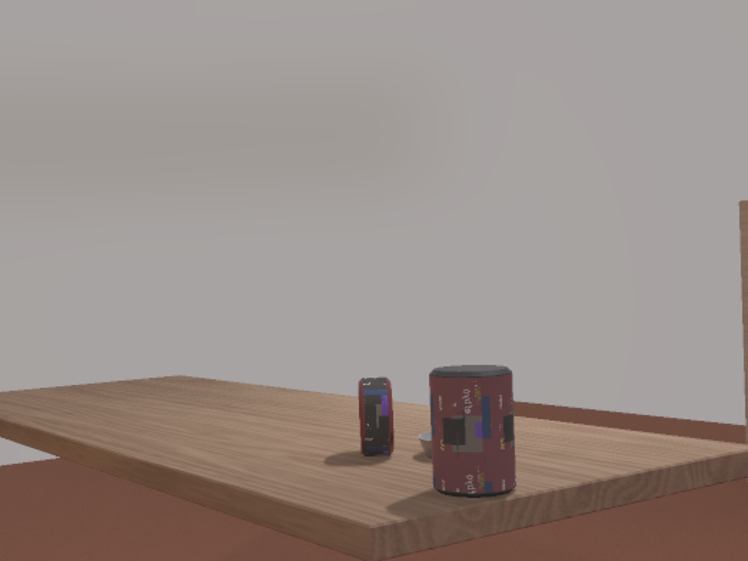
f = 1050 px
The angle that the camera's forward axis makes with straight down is 90 degrees.
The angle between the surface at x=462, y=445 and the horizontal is 90 degrees.
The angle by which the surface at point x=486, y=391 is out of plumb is 0 degrees.
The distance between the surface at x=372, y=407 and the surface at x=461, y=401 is 209 mm.
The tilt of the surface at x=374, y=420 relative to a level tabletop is 87 degrees.
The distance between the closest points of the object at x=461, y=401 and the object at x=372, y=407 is 134 mm.
